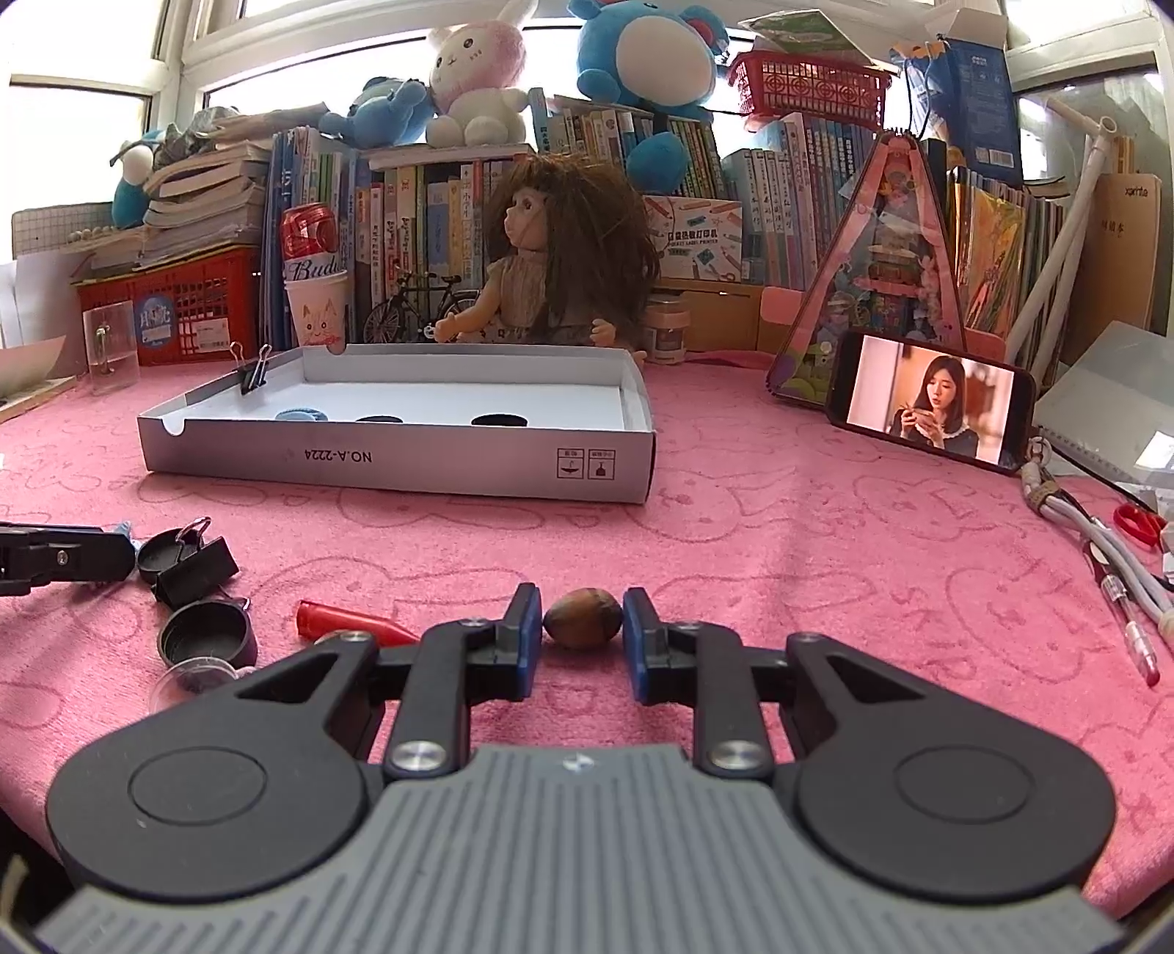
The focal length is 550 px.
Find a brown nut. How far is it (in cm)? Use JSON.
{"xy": [584, 618], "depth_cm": 14.4}
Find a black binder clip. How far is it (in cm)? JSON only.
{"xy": [195, 566], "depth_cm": 16.4}
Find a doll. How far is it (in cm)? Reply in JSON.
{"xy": [551, 257], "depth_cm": 50.4}
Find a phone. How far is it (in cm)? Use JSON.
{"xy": [929, 400], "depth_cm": 34.9}
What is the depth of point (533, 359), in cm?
45.7
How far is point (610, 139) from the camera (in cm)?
59.4
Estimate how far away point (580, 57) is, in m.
0.554
